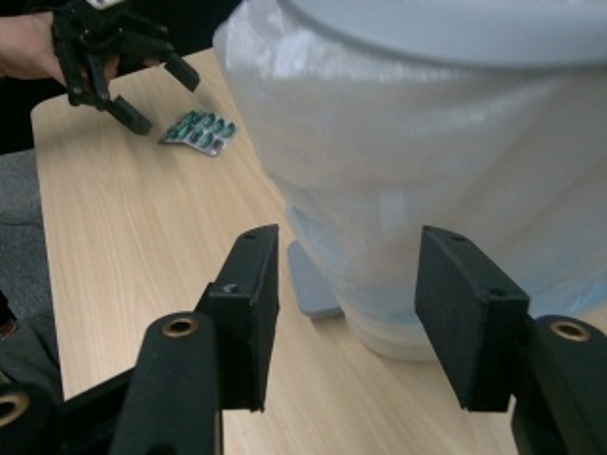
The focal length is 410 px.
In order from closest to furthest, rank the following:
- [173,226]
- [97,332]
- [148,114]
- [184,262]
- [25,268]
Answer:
[97,332]
[184,262]
[173,226]
[148,114]
[25,268]

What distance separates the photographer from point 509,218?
15.2 cm

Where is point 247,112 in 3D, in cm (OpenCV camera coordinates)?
(-2.2, -4.6, 16.5)

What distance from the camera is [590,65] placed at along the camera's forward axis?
10.0 centimetres

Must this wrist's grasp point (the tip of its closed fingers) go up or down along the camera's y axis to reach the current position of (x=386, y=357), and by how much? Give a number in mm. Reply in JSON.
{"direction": "down", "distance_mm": 85}

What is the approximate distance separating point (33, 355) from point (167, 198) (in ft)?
0.700

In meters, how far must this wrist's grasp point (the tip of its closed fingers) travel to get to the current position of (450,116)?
0.052

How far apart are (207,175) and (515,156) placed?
352 mm

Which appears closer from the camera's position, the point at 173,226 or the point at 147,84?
the point at 173,226

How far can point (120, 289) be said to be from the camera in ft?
1.167

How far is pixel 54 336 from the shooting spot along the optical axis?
17.86 inches

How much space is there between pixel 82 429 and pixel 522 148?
0.130m

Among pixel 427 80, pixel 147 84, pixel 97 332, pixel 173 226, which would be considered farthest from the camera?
pixel 147 84

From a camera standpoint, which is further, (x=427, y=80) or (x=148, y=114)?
(x=148, y=114)

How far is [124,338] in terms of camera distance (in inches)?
12.87

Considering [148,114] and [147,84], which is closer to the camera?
[148,114]

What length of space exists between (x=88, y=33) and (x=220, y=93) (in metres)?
0.175

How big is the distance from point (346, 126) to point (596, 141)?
0.249 feet

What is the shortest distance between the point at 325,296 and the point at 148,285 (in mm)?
159

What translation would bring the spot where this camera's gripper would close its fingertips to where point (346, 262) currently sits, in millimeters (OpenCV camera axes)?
(10, 8, 82)

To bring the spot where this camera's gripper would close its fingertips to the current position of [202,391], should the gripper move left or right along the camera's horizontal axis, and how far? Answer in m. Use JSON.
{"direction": "left", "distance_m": 0.024}

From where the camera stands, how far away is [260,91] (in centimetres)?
14.5

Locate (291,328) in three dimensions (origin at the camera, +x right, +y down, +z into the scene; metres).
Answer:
(-0.010, 0.079, 0.320)

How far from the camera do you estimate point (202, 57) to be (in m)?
0.589

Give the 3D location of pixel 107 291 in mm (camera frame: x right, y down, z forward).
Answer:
(-169, 55, 355)

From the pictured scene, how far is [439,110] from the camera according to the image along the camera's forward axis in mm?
116

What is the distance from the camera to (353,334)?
1.026ft
